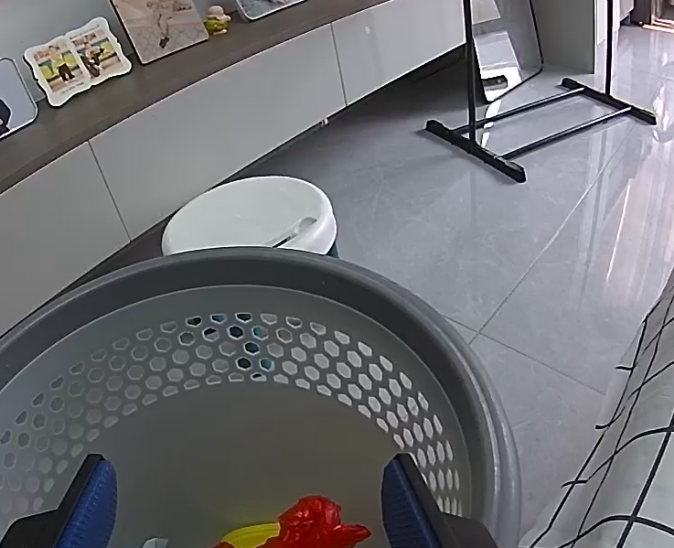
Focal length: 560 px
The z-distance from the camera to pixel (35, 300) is 72.3 cm.
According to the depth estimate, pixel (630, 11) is 220.3 cm from the camera.
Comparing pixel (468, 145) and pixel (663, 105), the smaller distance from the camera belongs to pixel (468, 145).
